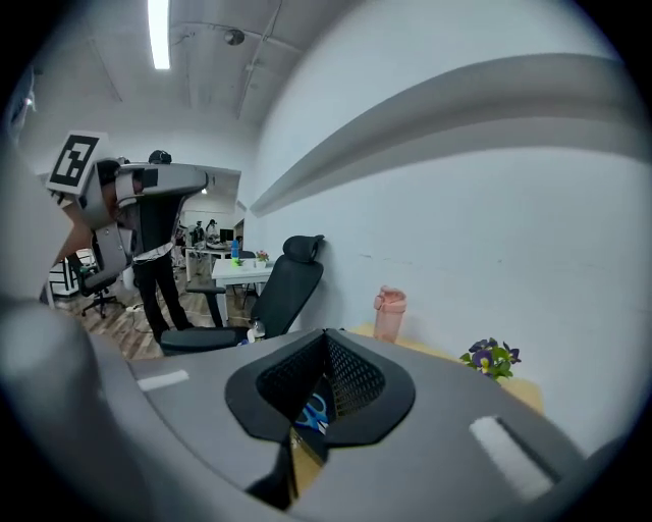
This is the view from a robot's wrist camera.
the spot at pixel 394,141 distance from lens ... 470 millimetres.
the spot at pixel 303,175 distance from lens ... 982 millimetres.
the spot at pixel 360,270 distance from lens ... 643 millimetres.
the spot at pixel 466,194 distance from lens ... 316 millimetres.
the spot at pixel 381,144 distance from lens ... 518 millimetres.
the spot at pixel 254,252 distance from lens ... 2316 millimetres.
